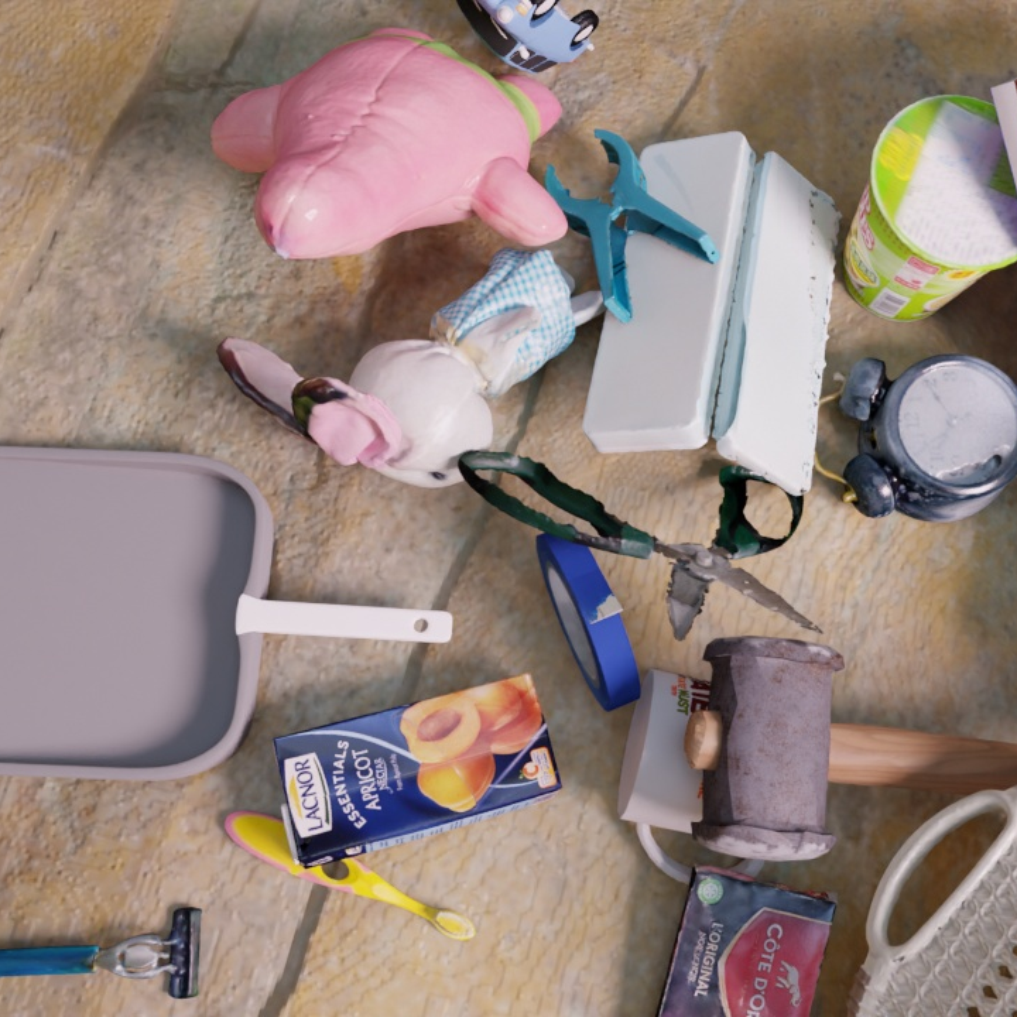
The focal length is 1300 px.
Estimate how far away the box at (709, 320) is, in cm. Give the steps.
Edge pixels: (739, 131), (670, 451)
Actual size ≈ 17.8 cm
Apparent size = √((739 − 670)² + (451 − 131)²) = 327 px
Depth = focal length × actual size / apparent size = 1300 × 17.8 / 327 = 70.8 cm
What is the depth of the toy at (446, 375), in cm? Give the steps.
Edge pixels: (255, 402), (597, 294)
Actual size ≈ 18.7 cm
Apparent size = √((597 − 255)² + (402 − 294)²) = 359 px
Depth = focal length × actual size / apparent size = 1300 × 18.7 / 359 = 67.7 cm
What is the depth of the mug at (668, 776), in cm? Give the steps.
Edge pixels: (686, 675), (662, 871)
Actual size ≈ 9.9 cm
Apparent size = √((686 − 662)² + (871 − 675)²) = 197 px
Depth = focal length × actual size / apparent size = 1300 × 9.9 / 197 = 65.3 cm
